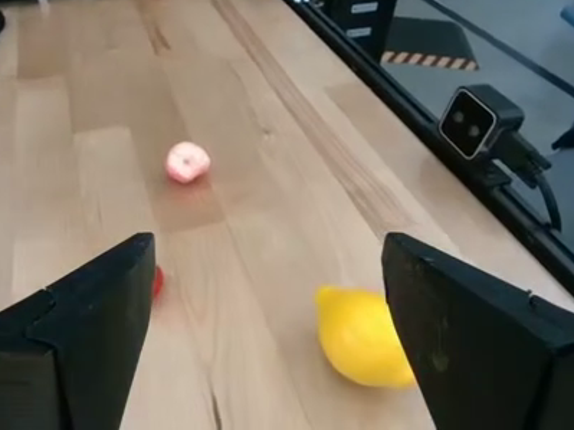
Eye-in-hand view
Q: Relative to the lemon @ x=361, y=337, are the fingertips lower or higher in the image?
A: higher
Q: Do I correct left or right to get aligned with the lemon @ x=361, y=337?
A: right
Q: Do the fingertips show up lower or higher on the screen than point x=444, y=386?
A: higher
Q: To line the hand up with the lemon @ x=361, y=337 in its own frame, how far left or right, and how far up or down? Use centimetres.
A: 5.7 centimetres to the right; 9.4 centimetres down
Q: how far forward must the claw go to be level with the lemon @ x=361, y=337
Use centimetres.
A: around 8.8 centimetres
